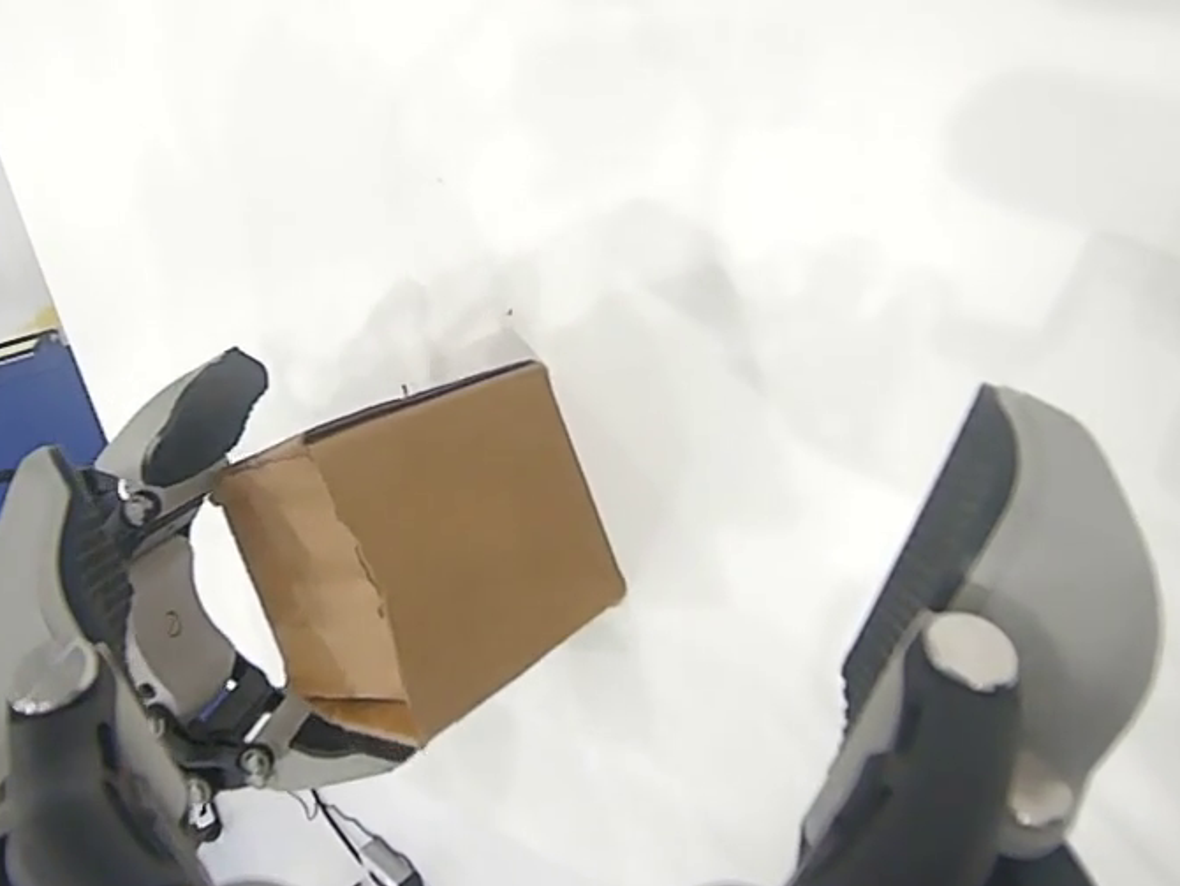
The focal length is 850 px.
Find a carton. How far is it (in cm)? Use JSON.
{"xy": [441, 561], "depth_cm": 22.9}
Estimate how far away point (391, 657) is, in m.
0.221
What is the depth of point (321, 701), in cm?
26.0
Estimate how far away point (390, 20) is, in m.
0.256
